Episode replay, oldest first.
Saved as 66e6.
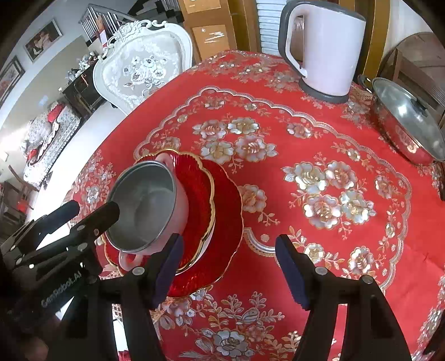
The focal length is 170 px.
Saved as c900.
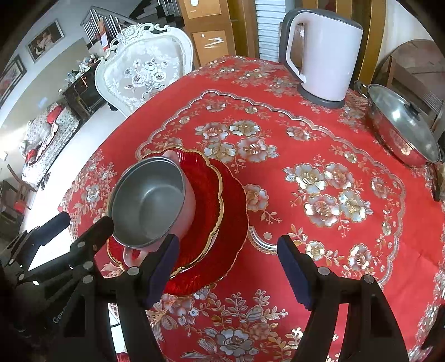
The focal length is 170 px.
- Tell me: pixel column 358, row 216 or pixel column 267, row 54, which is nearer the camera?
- pixel column 358, row 216
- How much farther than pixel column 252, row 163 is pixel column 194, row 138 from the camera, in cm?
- 5 centimeters
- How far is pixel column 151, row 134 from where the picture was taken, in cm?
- 36 centimeters
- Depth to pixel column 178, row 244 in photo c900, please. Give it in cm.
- 11 centimeters
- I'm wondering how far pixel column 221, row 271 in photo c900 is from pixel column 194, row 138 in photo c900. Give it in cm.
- 26 centimeters
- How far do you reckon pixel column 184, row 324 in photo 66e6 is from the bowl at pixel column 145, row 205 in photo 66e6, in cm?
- 18 centimeters
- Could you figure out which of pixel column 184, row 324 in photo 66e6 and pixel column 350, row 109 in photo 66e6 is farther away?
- pixel column 350, row 109 in photo 66e6
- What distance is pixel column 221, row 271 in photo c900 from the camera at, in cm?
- 17 centimeters
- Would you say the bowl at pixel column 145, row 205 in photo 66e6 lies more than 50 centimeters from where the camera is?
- no
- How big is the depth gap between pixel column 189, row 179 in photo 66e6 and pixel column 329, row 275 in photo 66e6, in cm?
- 12 centimeters
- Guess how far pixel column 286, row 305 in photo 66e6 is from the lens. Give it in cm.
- 17 centimeters
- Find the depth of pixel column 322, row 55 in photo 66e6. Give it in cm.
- 25 centimeters
